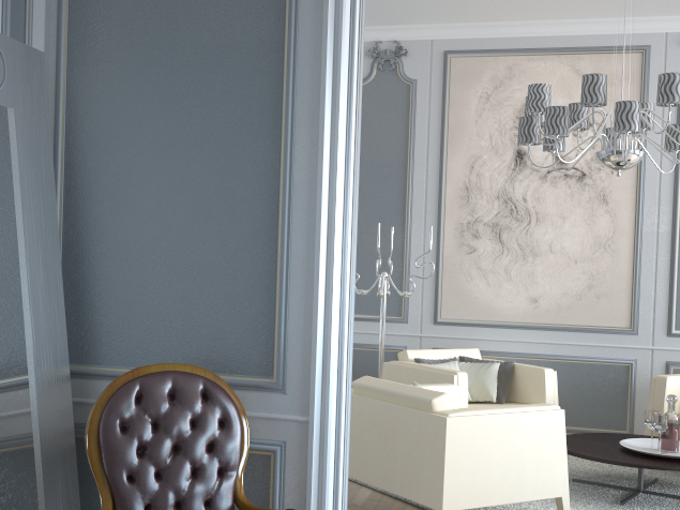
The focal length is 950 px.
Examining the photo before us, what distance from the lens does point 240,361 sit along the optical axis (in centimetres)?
297

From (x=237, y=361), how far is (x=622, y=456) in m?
2.55

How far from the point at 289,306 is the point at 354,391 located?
1555 millimetres

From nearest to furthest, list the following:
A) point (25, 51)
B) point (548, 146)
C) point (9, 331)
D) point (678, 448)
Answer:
point (9, 331), point (25, 51), point (678, 448), point (548, 146)

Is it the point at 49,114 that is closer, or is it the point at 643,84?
the point at 49,114

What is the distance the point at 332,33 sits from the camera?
2933 millimetres

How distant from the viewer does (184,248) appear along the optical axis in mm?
3008

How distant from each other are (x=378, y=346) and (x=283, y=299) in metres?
3.69

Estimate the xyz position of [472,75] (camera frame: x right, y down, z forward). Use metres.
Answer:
(0.88, -1.19, 6.46)

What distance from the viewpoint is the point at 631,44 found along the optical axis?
6.27 metres

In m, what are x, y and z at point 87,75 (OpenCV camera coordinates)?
(-0.83, -0.59, 3.08)

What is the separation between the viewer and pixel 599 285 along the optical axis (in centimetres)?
629

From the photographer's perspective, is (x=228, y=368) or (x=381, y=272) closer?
(x=228, y=368)

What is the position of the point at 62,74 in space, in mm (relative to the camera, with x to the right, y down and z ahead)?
(-915, -596, 3090)

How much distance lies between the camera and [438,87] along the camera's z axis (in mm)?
6507

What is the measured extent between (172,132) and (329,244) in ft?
2.05

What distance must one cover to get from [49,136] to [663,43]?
14.8 ft

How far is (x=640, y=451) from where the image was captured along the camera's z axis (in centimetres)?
478

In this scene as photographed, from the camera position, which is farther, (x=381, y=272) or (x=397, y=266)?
(x=397, y=266)

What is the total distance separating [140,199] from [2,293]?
22.7 inches

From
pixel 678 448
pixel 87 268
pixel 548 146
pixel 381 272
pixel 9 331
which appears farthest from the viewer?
pixel 381 272

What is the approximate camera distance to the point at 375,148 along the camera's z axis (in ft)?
21.6

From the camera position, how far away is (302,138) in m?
2.94
